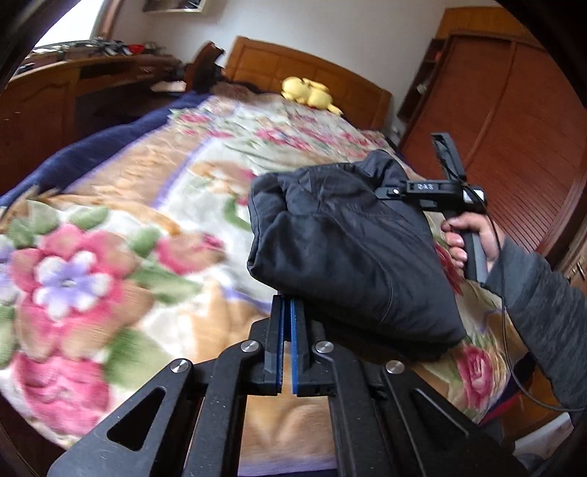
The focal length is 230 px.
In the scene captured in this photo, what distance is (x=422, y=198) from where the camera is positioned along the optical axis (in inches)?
9.78

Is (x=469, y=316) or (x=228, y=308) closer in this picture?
(x=228, y=308)

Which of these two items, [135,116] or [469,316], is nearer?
[469,316]

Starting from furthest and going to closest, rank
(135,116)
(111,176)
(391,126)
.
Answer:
(391,126)
(135,116)
(111,176)

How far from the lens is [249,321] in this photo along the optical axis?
0.175m

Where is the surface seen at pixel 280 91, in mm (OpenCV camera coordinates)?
(-56, -1193, 1449)

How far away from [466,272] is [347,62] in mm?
1969

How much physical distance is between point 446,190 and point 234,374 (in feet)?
0.948

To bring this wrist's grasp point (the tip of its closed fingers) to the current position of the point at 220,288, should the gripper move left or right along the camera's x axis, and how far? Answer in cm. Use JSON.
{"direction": "left", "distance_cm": 6.1}

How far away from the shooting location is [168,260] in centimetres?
20.7

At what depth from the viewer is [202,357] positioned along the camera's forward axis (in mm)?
137

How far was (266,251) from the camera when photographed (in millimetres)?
118

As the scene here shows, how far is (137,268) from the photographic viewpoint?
183mm

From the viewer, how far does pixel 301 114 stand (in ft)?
4.045

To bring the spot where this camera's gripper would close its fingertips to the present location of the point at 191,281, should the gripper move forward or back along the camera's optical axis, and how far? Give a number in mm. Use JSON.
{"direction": "forward", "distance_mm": 66}

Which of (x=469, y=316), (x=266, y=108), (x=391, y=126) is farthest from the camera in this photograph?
(x=391, y=126)

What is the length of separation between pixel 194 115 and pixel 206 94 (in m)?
0.456

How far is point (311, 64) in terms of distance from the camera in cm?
135.4

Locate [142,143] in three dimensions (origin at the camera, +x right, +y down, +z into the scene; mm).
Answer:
(-317, -225, 382)

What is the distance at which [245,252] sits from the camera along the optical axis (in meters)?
0.260

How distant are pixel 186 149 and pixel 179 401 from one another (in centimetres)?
48.7

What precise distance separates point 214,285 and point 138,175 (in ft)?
0.829

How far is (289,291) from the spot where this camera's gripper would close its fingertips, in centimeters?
1.5

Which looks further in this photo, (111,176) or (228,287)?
(111,176)

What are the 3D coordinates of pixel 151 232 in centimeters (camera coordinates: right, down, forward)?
(-15.7, -1.7, 22.7)

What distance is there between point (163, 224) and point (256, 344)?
22.6 cm

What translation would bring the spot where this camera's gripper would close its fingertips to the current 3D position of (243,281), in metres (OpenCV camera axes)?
(-0.044, 0.000, 0.087)
